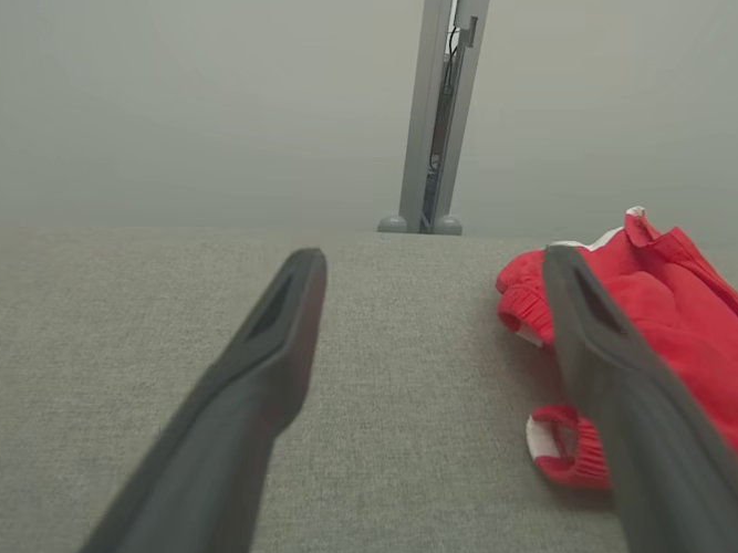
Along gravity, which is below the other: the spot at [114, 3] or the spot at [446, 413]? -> the spot at [446, 413]
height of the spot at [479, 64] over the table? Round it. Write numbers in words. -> nine centimetres
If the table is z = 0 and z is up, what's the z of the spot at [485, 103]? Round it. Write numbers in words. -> five centimetres
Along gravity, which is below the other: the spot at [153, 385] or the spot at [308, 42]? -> the spot at [153, 385]
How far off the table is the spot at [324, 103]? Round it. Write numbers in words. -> three centimetres
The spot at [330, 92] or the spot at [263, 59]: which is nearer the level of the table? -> the spot at [330, 92]
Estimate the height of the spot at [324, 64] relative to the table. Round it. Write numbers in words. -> eight centimetres
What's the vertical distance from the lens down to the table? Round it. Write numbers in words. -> nineteen centimetres
